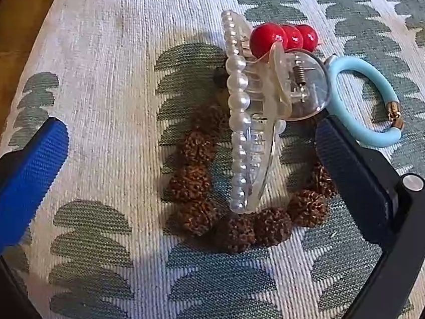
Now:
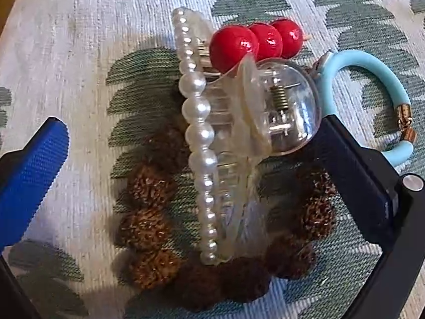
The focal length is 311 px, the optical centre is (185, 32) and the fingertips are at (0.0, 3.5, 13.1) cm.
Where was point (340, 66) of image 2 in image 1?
[341, 69]
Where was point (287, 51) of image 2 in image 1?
[306, 47]
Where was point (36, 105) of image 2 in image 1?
[86, 87]
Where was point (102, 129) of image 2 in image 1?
[151, 106]
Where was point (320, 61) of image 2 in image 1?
[327, 60]
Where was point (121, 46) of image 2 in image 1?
[167, 40]
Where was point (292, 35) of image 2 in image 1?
[310, 37]
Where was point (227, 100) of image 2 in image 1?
[260, 82]
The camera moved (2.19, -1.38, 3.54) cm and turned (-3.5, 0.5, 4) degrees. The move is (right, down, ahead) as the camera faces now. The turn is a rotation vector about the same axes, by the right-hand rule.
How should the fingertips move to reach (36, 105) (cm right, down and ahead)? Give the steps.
In image 1: (86, 87)
Lens distortion: too large to triangulate
Depth: about 16.2 cm
Right of the camera: about -8.7 cm
Down from the camera: about 4.3 cm
From the fingertips = (right, down, depth) - fingertips = (-8.7, 4.3, 16.2) - (0.0, 3.5, 13.1) = (-8.7, 0.8, 3.1) cm
Between the fingers? no
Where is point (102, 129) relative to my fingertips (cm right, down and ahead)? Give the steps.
In image 1: (151, 106)
Lens distortion: too large to triangulate
Depth: about 14.2 cm
Right of the camera: about -4.1 cm
Down from the camera: about 4.7 cm
From the fingertips = (right, down, depth) - fingertips = (-4.1, 4.7, 14.2) - (0.0, 3.5, 13.1) = (-4.1, 1.2, 1.1) cm
Between the fingers? maybe
